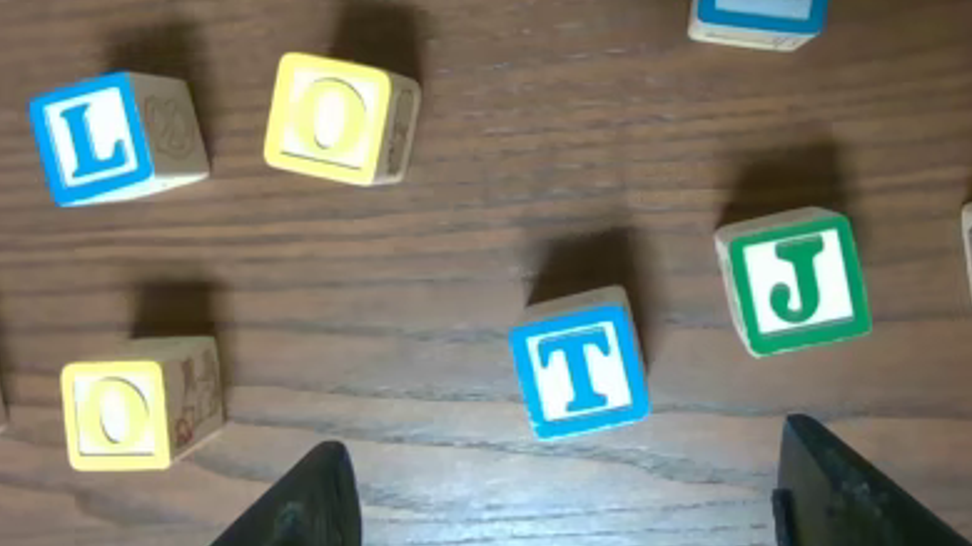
Which side of the small wooden cube at [140, 395] needs a block so the yellow cube at [345, 108] can't slide sideways into it, left or right, from the camera's view? Return JSON.
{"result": "right"}
Suppose the robot wants the small wooden cube at [140, 395] to leave its view as fast as possible. Should it rotate the camera left or right? Return JSON.
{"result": "right"}
Would an arrow drawn from the gripper pointing away from the yellow cube at [345, 108] aim to the right or left? Return JSON.
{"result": "right"}
